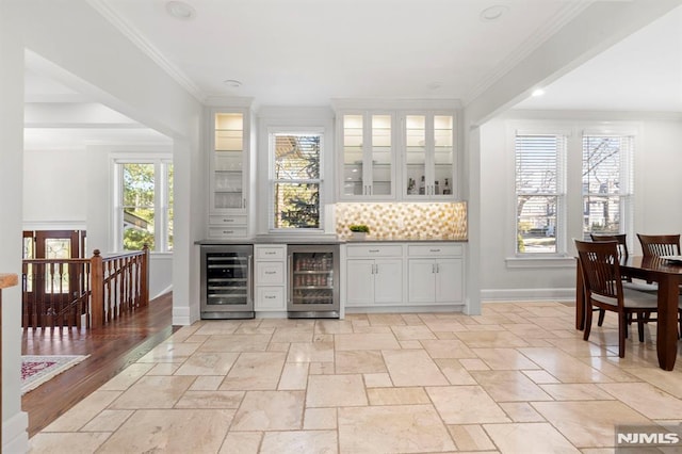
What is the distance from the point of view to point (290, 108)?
5152mm

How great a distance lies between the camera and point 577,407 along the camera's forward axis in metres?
2.43

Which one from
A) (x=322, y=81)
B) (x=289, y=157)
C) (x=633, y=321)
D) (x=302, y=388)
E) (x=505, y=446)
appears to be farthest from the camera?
(x=289, y=157)

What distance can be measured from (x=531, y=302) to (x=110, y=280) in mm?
5898

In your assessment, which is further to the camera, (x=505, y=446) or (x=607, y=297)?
(x=607, y=297)

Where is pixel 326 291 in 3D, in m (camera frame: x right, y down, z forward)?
(-0.18, 0.81, 4.71)

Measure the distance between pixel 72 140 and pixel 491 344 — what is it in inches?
296

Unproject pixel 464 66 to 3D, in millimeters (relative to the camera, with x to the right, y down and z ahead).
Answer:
(1262, -1645, 3832)

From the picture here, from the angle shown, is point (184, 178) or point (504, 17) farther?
point (184, 178)

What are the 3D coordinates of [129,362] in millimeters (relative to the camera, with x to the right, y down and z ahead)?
(-1822, 1171, 3219)

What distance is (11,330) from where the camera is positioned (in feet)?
6.43

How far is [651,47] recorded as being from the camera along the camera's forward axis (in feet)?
11.4

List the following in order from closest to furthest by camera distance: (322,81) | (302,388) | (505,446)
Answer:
(505,446), (302,388), (322,81)

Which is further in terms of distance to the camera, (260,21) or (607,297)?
(607,297)

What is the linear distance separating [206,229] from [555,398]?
4.08 meters

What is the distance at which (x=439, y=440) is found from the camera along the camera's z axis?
2.08 m

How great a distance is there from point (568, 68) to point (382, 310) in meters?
3.29

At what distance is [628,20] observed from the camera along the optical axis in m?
2.32

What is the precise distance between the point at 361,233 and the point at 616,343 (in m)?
2.96

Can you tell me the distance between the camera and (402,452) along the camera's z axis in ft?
6.48

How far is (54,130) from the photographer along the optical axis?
19.9ft

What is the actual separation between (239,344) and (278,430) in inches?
63.4

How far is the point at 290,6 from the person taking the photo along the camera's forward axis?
108 inches
